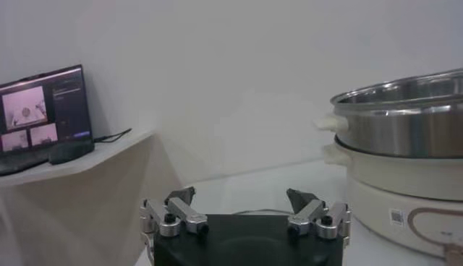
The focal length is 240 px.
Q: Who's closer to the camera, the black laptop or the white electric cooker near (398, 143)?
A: the white electric cooker
